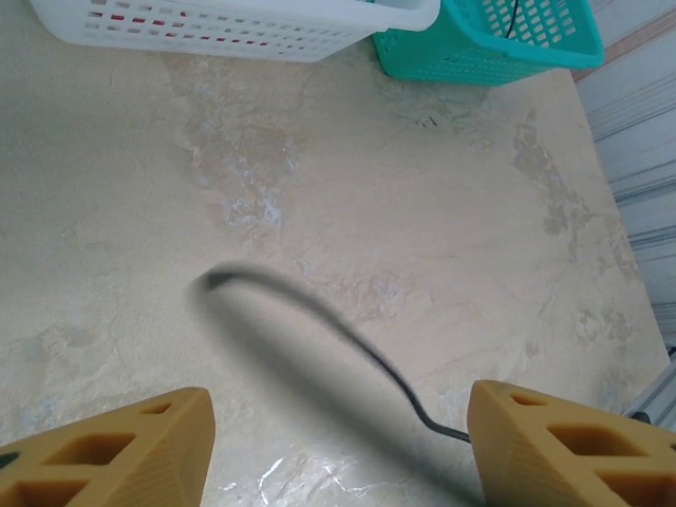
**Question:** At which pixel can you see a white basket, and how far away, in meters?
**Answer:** (211, 32), 0.246m

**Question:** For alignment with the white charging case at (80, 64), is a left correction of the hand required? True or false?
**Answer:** not in frame

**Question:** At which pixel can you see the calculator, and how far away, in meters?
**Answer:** no calculator in view

